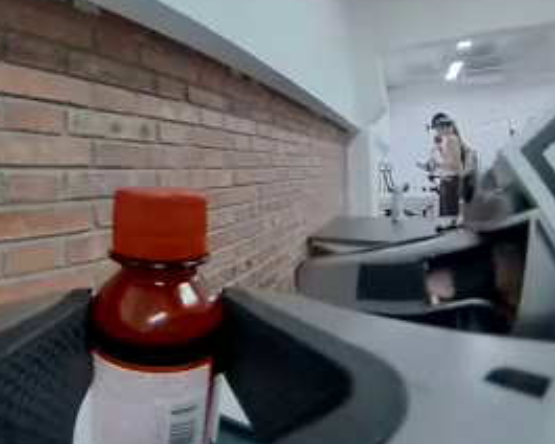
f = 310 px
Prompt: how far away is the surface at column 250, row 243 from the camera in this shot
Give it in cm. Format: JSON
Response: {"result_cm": 116.6}

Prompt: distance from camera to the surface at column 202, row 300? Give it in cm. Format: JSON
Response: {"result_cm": 11.1}

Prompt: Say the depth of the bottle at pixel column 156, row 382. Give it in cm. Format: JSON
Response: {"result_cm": 10.5}

